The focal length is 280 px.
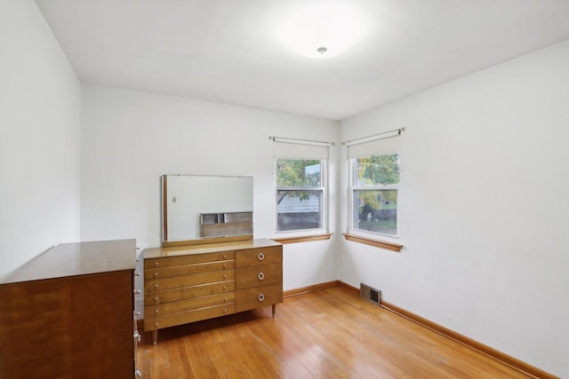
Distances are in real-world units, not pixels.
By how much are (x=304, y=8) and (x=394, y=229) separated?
259cm

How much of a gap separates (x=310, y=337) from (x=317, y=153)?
92.4 inches

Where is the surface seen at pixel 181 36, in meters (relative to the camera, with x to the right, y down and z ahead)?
(-0.69, -1.03, 1.86)

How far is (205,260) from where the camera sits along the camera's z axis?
2719 mm

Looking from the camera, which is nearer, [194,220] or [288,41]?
[288,41]

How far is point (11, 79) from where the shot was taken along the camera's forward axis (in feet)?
4.13

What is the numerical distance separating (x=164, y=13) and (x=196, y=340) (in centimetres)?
265

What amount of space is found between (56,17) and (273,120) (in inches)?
91.4

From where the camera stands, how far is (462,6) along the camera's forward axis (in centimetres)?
155

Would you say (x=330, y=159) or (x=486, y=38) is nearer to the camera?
(x=486, y=38)

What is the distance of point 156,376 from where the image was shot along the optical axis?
209 cm

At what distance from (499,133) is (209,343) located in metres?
3.13

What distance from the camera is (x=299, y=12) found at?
1587 millimetres

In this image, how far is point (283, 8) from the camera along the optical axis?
5.09 feet

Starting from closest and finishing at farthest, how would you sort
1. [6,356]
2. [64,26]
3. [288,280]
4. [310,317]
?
[6,356], [64,26], [310,317], [288,280]

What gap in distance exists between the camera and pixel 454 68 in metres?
2.35

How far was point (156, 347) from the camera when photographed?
8.20ft

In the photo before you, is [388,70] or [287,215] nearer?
[388,70]

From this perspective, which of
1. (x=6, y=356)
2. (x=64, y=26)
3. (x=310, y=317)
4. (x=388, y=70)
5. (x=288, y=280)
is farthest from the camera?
(x=288, y=280)

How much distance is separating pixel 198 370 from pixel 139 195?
1.74 m

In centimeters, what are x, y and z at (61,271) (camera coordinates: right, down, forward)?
(-101, 37, 125)

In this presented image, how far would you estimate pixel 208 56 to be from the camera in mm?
2143

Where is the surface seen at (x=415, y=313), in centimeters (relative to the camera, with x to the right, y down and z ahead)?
(141, 134, 297)
